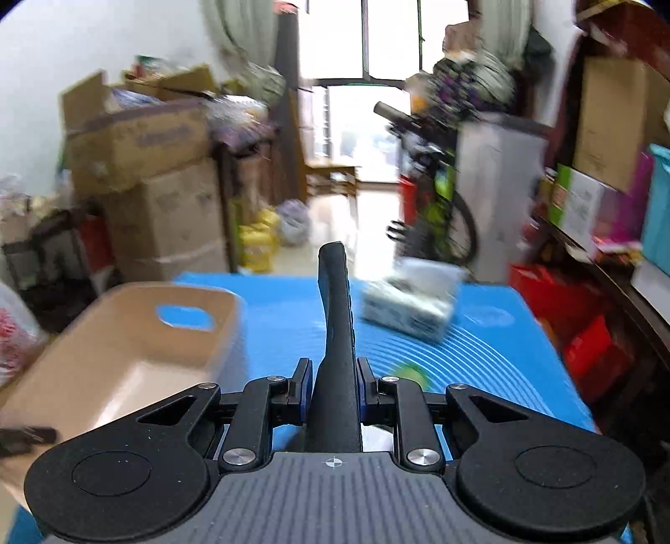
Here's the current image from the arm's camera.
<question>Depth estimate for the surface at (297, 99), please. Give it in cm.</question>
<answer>179.1</answer>
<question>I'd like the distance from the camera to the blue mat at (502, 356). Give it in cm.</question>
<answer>39.4</answer>
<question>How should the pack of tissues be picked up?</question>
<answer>Grip it gently by its sides so the soft pack isn't crushed.</answer>
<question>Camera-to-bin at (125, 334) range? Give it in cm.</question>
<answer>35.3</answer>
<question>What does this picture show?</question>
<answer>A black gripper is in front of a blue-covered table with a beige basket and a tissue pack on it, in a cluttered room with cardboard boxes and a bicycle in the background.</answer>
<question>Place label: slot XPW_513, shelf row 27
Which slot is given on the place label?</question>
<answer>Slot XPW_513</answer>
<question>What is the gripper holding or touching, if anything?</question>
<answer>A dark, elongated object, apparently a handle.</answer>
